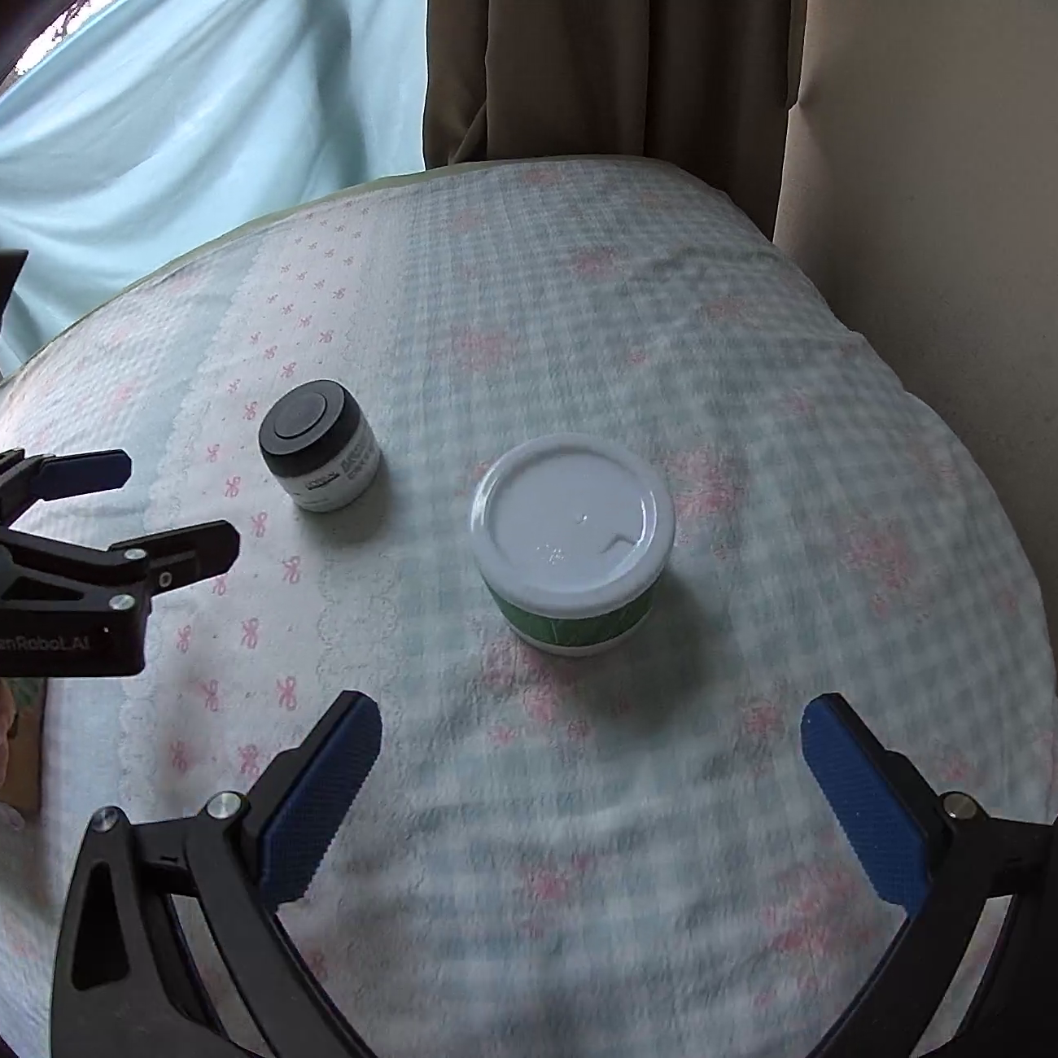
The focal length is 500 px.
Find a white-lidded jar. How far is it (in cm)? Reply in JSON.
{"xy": [574, 542], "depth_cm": 16.1}
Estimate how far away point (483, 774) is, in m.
0.173
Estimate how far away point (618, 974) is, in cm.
13.1
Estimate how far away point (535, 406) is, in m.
0.254
